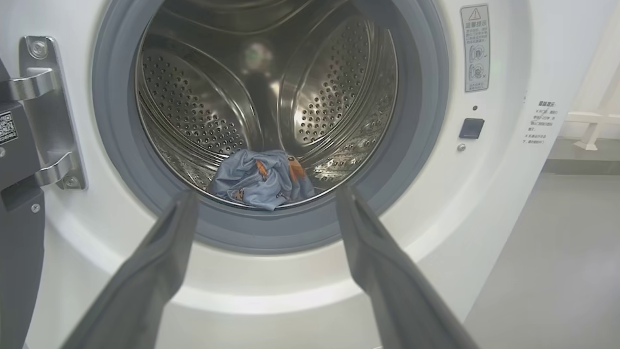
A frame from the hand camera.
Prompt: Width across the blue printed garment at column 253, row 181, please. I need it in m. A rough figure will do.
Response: roughly 0.08 m

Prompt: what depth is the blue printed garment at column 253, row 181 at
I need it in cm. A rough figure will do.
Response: roughly 45 cm

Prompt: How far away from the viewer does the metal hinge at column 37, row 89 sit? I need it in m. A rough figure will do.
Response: roughly 0.24 m

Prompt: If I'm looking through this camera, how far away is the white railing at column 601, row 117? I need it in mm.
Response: roughly 1332 mm

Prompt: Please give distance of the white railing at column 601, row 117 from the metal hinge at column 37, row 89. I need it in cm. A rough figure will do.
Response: roughly 195 cm

